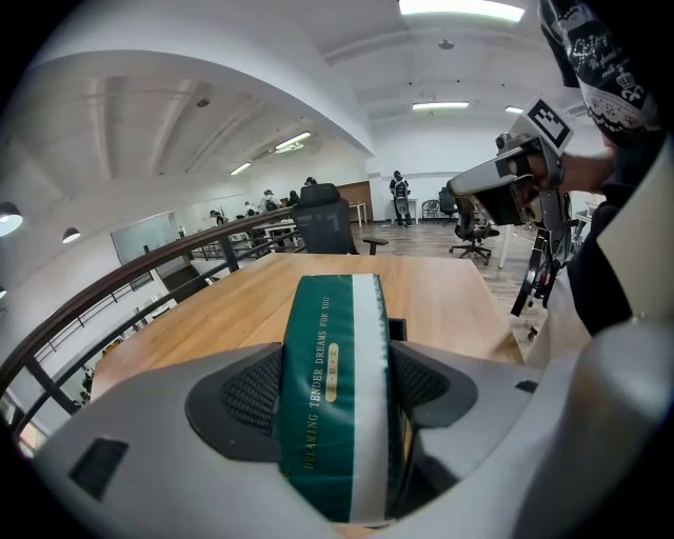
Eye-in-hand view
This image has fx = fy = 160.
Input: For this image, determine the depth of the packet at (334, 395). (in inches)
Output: About 2.7 inches.
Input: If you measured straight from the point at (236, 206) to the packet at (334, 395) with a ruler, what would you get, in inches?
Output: About 289.3 inches.
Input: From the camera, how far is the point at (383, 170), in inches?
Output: About 167.5 inches.
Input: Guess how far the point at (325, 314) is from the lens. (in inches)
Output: About 4.0 inches.
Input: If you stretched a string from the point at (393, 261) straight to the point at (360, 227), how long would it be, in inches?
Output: About 179.6 inches.
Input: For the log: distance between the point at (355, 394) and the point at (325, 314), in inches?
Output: About 2.0 inches.
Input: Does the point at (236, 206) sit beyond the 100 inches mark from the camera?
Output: Yep.
